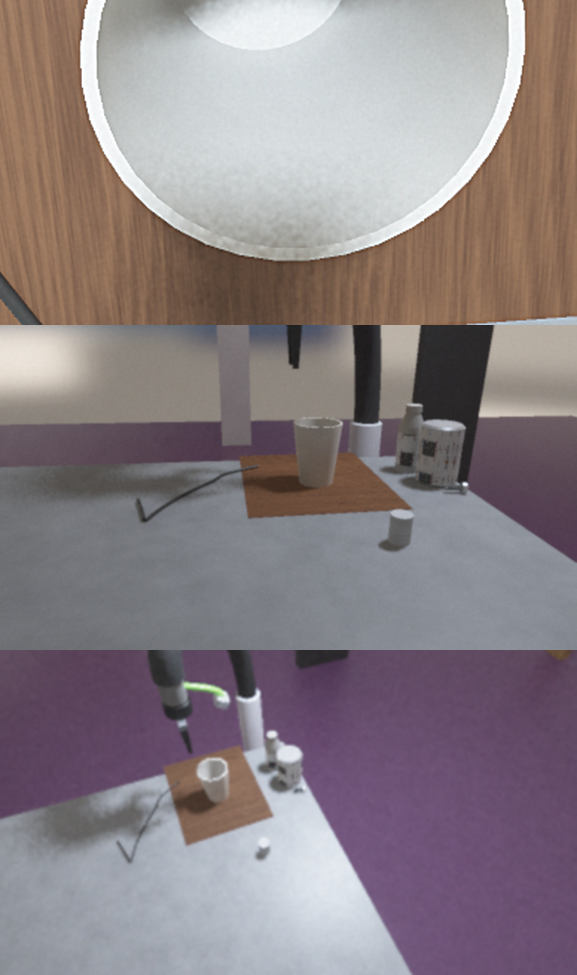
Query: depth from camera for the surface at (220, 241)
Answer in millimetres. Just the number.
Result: 210
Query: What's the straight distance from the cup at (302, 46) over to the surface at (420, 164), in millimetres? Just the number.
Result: 90
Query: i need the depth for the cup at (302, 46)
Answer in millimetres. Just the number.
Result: 302
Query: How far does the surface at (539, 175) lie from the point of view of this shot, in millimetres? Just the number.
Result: 337
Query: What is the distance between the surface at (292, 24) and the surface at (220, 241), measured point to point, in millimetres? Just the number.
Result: 112
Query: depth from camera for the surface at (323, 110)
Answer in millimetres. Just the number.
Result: 265
